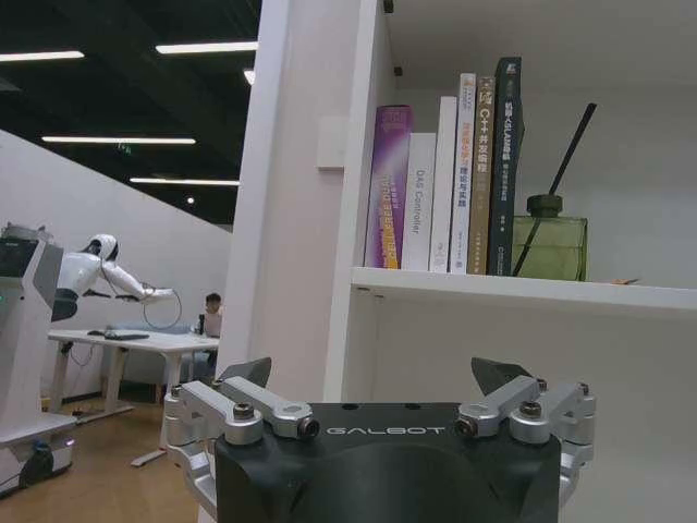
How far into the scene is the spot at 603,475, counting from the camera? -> 1.9 feet
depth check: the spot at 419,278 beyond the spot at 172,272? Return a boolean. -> false
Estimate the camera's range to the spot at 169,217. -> 15.9 feet
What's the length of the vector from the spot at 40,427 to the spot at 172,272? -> 9.1 feet
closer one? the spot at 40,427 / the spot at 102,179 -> the spot at 40,427
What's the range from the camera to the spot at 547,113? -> 2.1 feet
